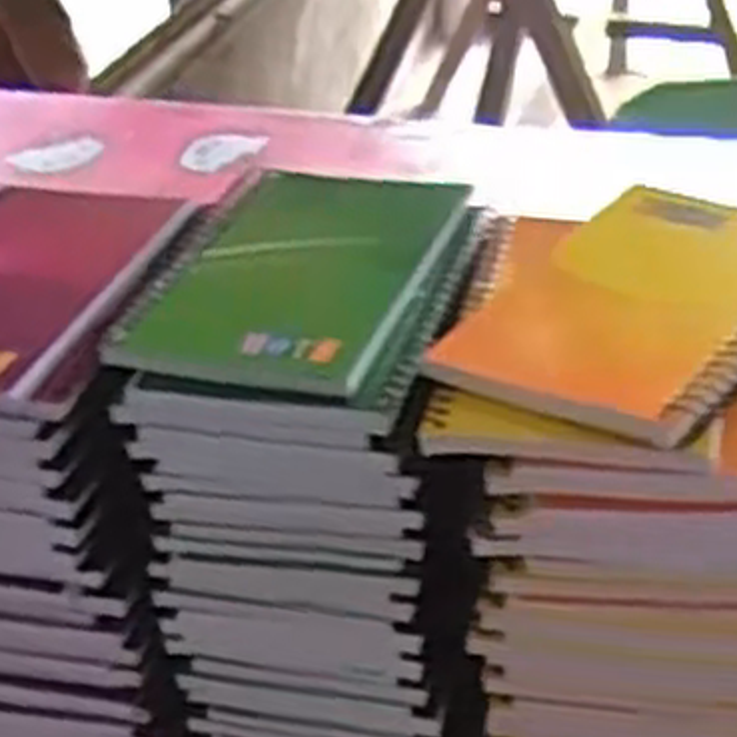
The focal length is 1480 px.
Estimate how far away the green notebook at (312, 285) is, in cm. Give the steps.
Opposite edges: (103, 360), (470, 189)
Actual size ~ 13.2 cm
Apparent size = sqrt((470 - 103)**2 + (360 - 189)**2) = 405 px
Distance from the camera = focal length * actual size / apparent size = 1480 * 13.2 / 405 = 48.2 cm
